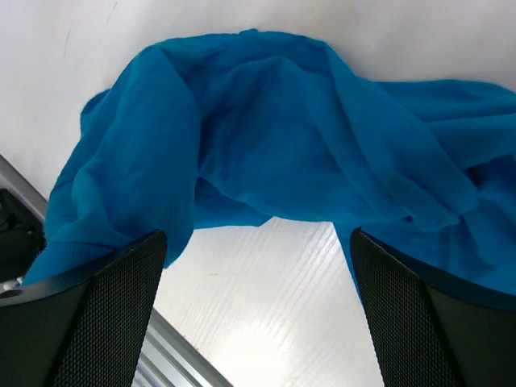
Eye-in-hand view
Which way is the blue cloth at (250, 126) from the fingertips, left or right, and how far? Roughly is fine.
Left 7 mm.
What is the projected distance from the fingertips to the blue cloth along the approach direction?
A) 174 mm B) 100 mm
B
